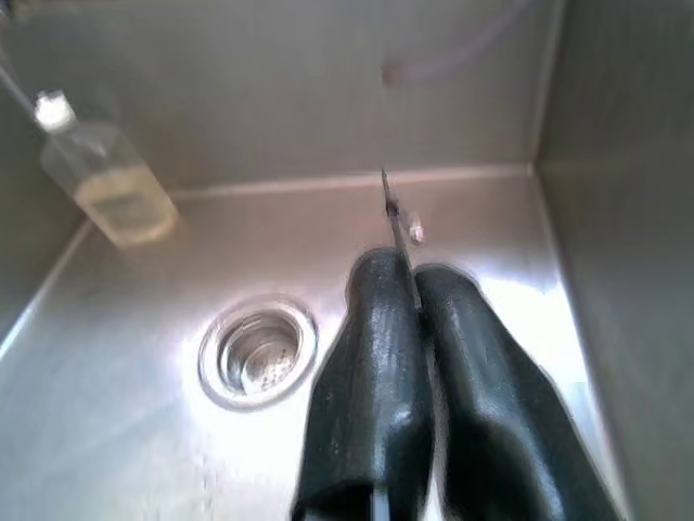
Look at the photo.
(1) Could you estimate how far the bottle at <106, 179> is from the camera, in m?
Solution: About 0.420 m
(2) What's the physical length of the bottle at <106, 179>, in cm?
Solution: About 16.6 cm
